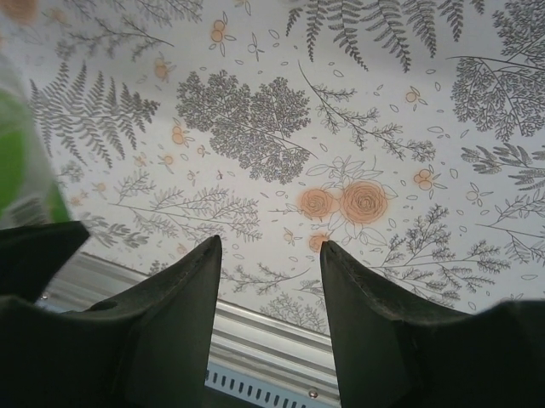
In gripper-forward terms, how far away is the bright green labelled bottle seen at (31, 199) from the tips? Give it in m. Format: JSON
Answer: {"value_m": 0.022}
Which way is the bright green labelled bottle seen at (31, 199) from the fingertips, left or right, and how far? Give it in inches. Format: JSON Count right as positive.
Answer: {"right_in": -4.6}
